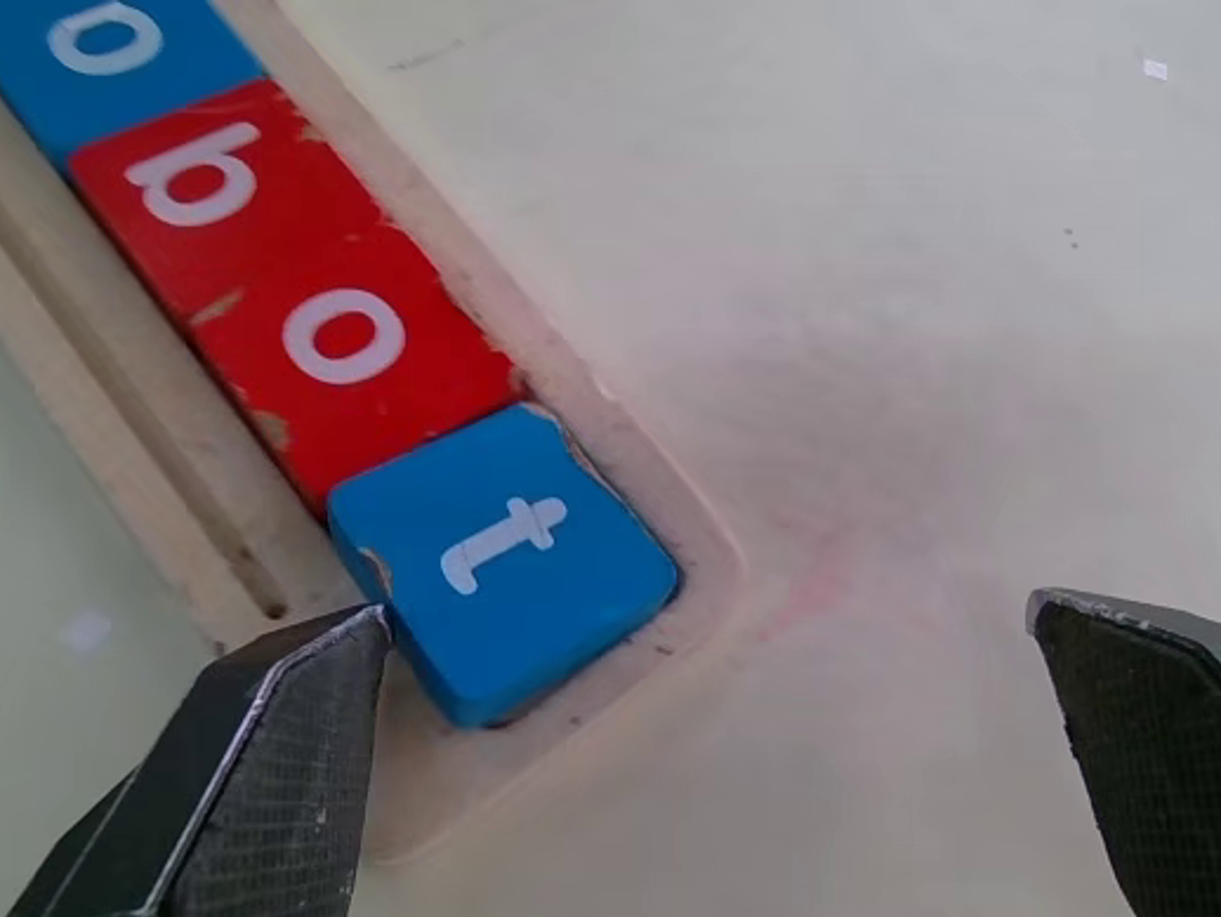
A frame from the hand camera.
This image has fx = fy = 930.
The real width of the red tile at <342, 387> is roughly 2.9 centimeters.
